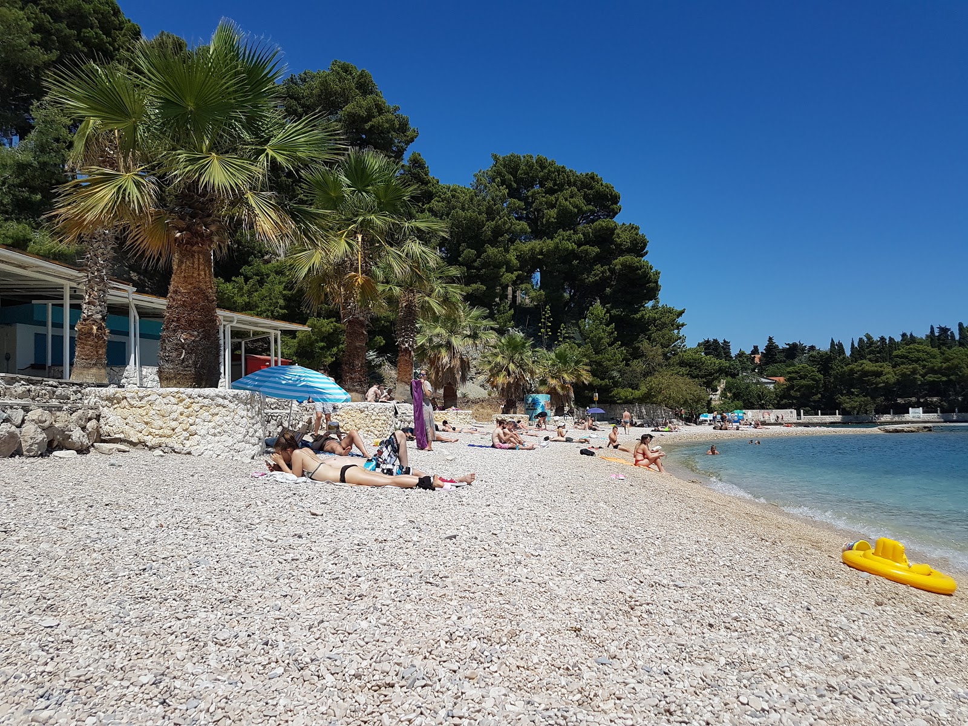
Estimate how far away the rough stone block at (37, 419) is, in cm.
730.1
